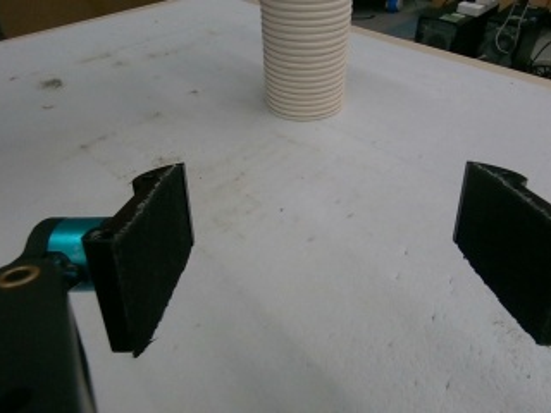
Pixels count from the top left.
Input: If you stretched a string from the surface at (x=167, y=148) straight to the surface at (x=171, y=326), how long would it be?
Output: 160 mm
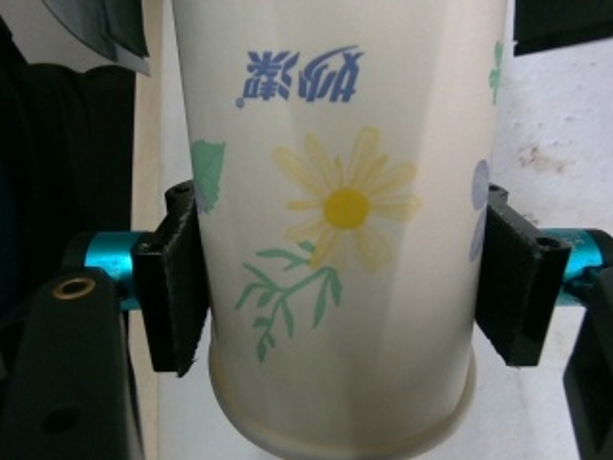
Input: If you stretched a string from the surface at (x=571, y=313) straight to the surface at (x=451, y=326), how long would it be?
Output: 125 mm
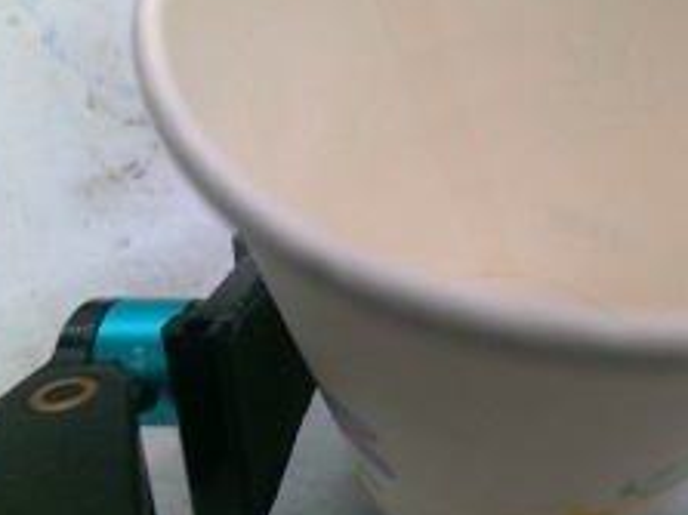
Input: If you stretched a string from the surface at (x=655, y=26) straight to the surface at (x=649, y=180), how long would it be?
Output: 22 mm
